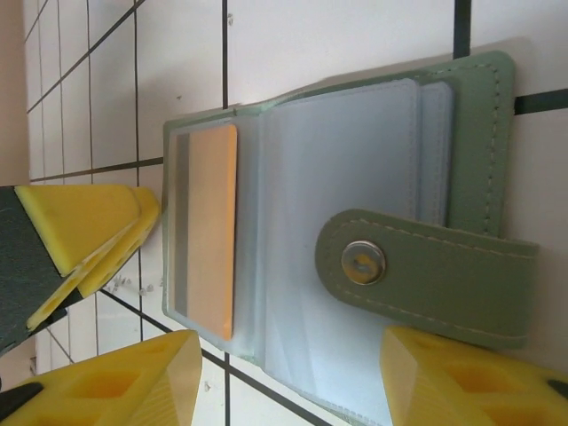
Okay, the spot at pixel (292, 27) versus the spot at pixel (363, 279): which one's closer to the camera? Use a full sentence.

The nearer to the camera, of the spot at pixel (292, 27) and the spot at pixel (363, 279), is the spot at pixel (363, 279).

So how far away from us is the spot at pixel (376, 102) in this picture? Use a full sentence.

Along the camera's viewing axis, the spot at pixel (376, 102) is 8.9 centimeters out.

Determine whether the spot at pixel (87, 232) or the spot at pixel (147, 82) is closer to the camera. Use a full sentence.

Of the spot at pixel (87, 232) and the spot at pixel (147, 82), the lower depth value goes to the spot at pixel (87, 232).

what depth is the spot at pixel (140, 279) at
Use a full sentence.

The spot at pixel (140, 279) has a depth from the camera of 23.4 centimeters.

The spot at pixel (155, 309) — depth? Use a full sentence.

The spot at pixel (155, 309) has a depth from the camera of 21.8 centimeters.

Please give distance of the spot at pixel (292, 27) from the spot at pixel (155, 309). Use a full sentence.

The estimated distance from the spot at pixel (155, 309) to the spot at pixel (292, 27) is 17.7 centimeters.

